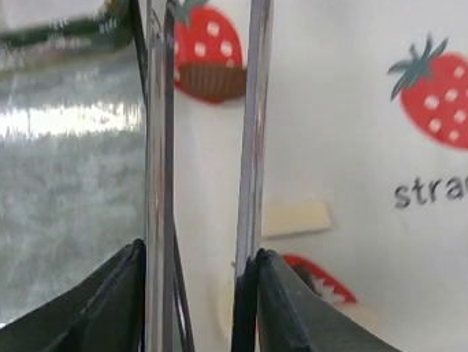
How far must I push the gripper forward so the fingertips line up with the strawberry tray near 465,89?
It's 14.9 centimetres.
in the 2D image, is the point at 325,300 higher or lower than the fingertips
The point at 325,300 is lower in the 2D image.
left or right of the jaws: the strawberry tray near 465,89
right
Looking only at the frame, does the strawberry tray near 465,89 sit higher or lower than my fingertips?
The strawberry tray near 465,89 is higher in the frame.
